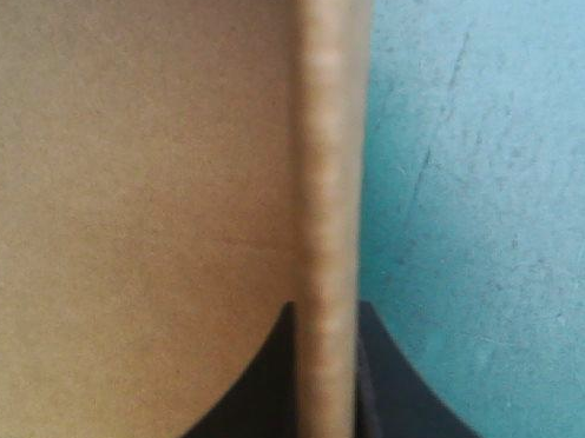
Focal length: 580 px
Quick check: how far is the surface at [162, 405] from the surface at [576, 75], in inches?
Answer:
8.1
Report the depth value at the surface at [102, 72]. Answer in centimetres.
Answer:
15.7
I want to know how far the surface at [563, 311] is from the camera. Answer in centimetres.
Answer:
24.6
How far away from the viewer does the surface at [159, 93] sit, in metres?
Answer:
0.157
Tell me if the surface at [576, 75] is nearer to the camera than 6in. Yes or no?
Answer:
no
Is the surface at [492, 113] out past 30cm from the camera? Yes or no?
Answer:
no
